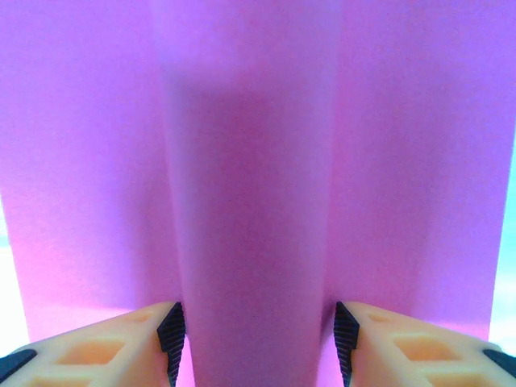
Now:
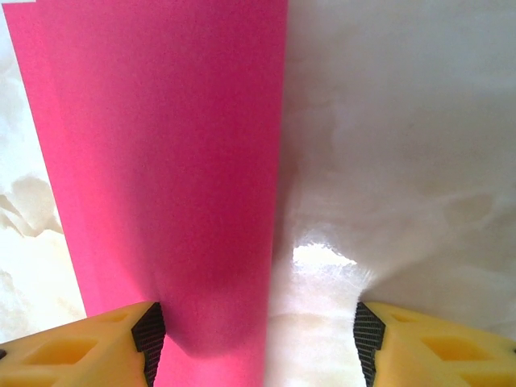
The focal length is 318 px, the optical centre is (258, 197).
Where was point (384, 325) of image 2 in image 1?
on the gripper
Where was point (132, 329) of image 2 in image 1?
on the gripper
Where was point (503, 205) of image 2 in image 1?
out of view
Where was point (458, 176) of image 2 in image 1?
out of view
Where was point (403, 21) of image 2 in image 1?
out of view
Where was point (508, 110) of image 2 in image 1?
out of view
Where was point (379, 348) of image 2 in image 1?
on the gripper
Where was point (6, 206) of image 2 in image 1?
out of view
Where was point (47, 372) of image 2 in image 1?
on the gripper
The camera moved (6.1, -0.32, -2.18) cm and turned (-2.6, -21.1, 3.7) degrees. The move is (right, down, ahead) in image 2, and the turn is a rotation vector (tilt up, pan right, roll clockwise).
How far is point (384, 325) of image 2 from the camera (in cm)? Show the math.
In image 1: it moves with the camera, so can't triangulate
Depth by eye: about 7.4 cm
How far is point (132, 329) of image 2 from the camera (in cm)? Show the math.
In image 1: it moves with the camera, so can't triangulate
Depth by eye: about 7.4 cm
